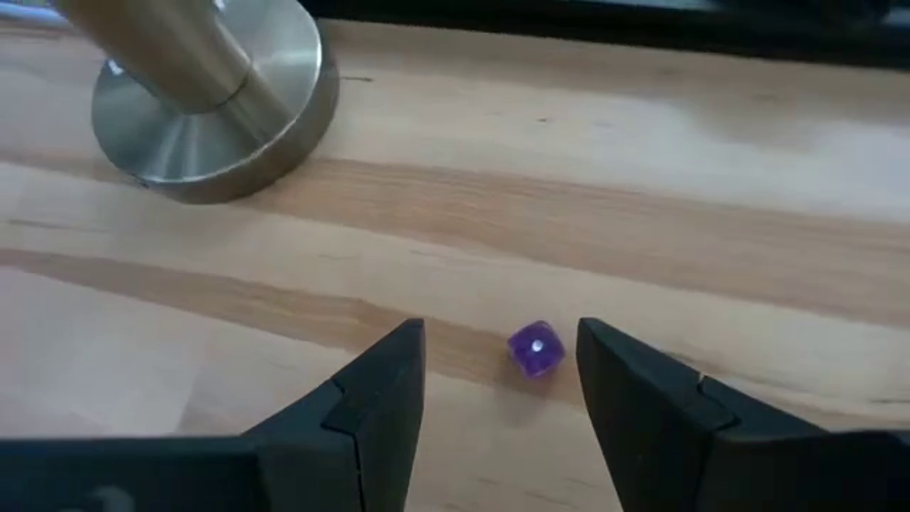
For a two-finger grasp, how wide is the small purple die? ~15 millimeters
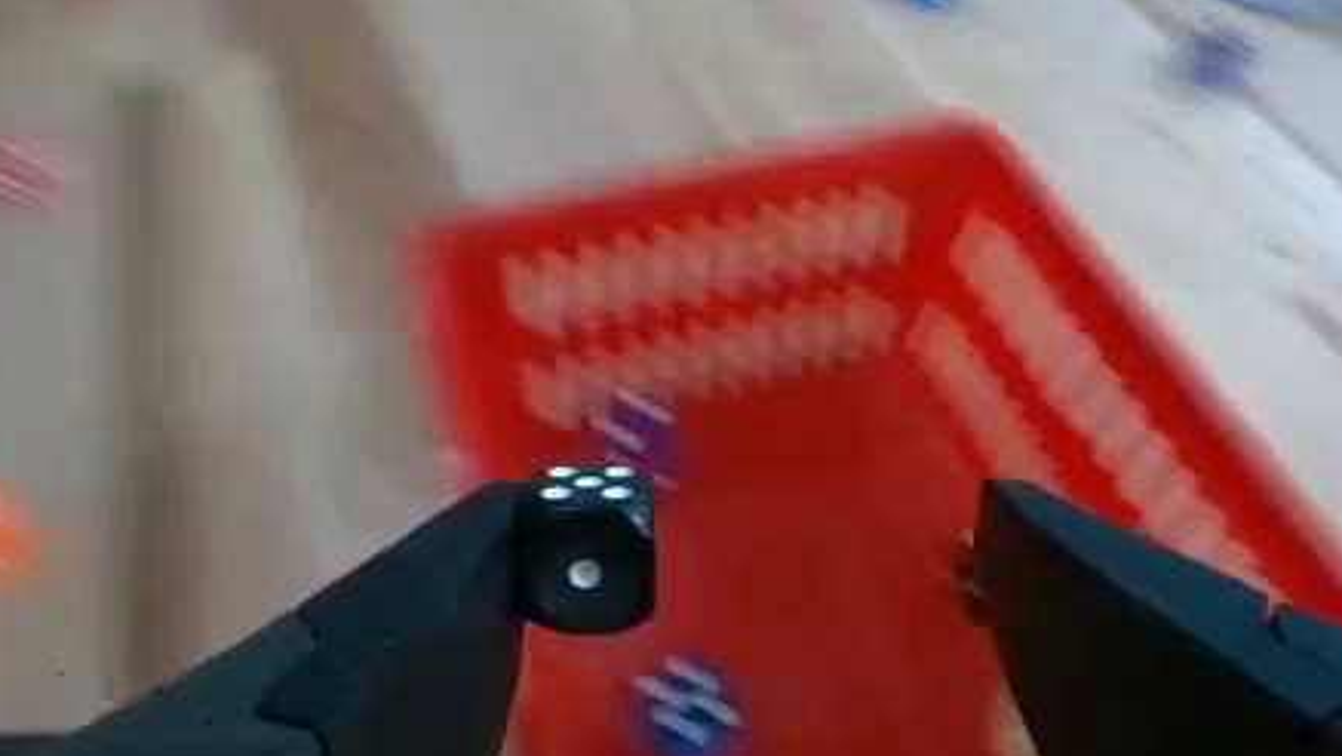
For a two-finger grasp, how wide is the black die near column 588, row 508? ~13 millimeters
